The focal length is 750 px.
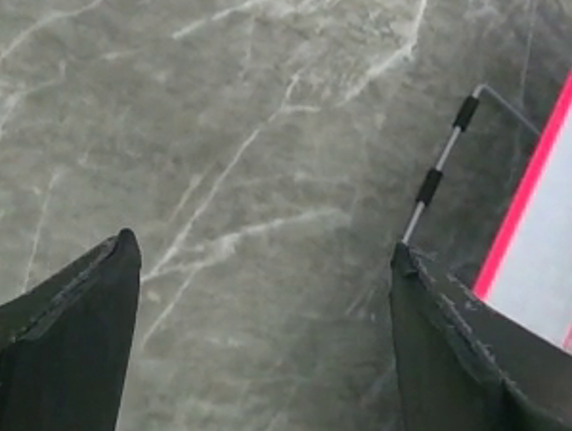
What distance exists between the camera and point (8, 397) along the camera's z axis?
3.35 inches

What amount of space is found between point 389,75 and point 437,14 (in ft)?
0.22

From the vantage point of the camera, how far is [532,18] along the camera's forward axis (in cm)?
58.8

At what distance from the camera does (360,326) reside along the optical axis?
0.52m

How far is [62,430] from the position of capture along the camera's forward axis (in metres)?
0.10

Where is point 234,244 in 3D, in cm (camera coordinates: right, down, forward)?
(-3.2, 1.7, 47.1)

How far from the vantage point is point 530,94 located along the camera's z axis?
0.59 meters

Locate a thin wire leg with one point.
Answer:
(429, 190)

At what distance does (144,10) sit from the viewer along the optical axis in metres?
0.44

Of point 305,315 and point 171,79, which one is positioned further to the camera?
point 305,315

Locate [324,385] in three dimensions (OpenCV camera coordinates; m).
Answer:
(0.025, 0.112, 0.503)

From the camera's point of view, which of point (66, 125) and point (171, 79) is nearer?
point (66, 125)

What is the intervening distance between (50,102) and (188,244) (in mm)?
115

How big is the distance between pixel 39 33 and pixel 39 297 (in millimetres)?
338

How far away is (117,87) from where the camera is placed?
1.423ft

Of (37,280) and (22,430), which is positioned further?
(37,280)

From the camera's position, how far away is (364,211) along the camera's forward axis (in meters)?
0.52

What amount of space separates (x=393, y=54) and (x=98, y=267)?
17.00 inches
